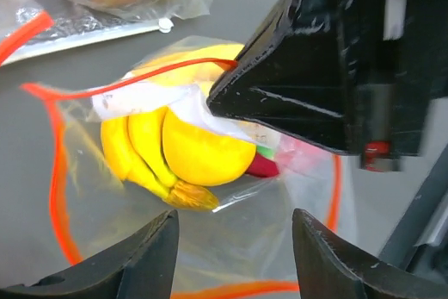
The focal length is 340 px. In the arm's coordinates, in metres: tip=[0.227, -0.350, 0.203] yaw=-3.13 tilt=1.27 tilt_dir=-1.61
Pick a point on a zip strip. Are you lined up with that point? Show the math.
Zip strip: pixel (41, 22)
Going straight down, the gripper lands at: (201, 270)
Offset right in the picture ≈ -0.149 m
Offset up in the picture ≈ 0.184 m
Picture right, in the arm's axes = (cos(yaw), sin(yaw)) = (cos(-3.13), sin(-3.13)) = (-1.000, -0.012)
Picture up, in the arm's axes = (-sin(yaw), cos(yaw)) = (0.012, -1.000)
Move = offset right · picture right + offset up · picture up = -0.149 · (-1.000, -0.012) + 0.184 · (0.012, -1.000) = (0.151, -0.182) m
Target = tip + move = (0.227, -0.350) + (0.151, -0.182) = (0.378, -0.532) m
Distance to move = √(0.151² + (-0.182)²) = 0.236 m
Lined up (within 0.02 m)? 0.236 ≥ 0.02, so no
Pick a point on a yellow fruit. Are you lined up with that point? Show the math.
Yellow fruit: pixel (204, 157)
Going straight down, the gripper lands at: (201, 270)
Offset right in the picture ≈ -0.009 m
Offset up in the picture ≈ 0.063 m
Picture right, in the arm's axes = (cos(yaw), sin(yaw)) = (cos(-3.13), sin(-3.13)) = (-1.000, -0.012)
Picture up, in the arm's axes = (-sin(yaw), cos(yaw)) = (0.012, -1.000)
Move = offset right · picture right + offset up · picture up = -0.009 · (-1.000, -0.012) + 0.063 · (0.012, -1.000) = (0.010, -0.063) m
Target = tip + move = (0.227, -0.350) + (0.010, -0.063) = (0.237, -0.413) m
Distance to move = √(0.010² + (-0.063)²) = 0.064 m
Lined up (within 0.02 m)? 0.064 ≥ 0.02, so no
